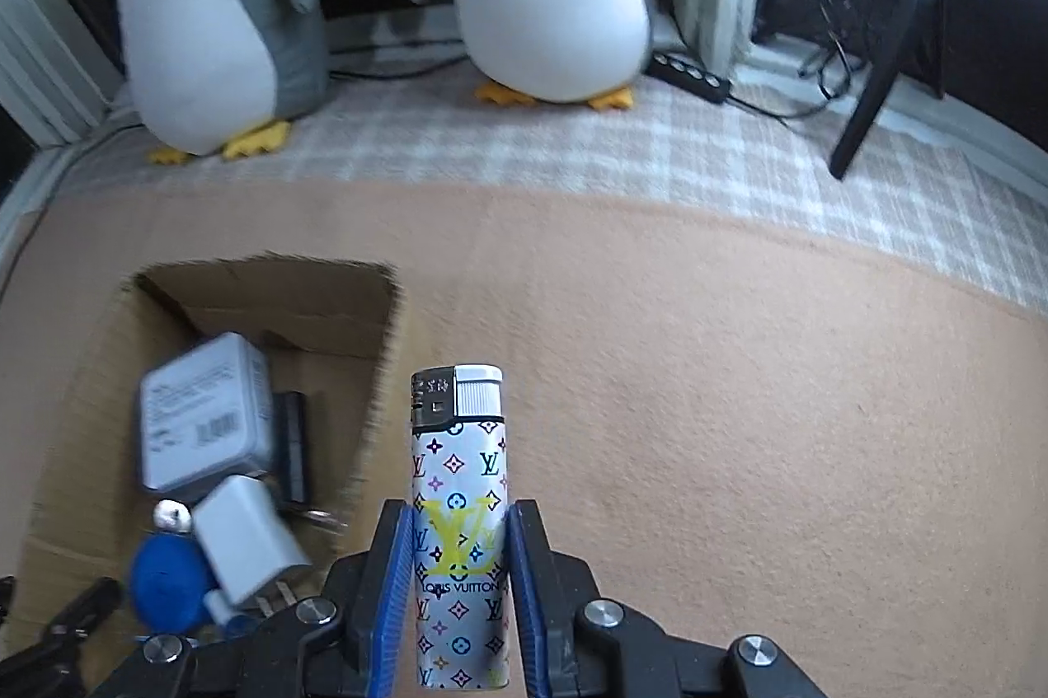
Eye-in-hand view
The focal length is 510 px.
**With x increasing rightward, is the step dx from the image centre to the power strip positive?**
yes

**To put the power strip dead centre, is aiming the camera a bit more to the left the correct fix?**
no

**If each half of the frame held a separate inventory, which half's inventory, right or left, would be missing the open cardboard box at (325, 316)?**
right

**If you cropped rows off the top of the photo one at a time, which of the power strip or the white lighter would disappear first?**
the power strip

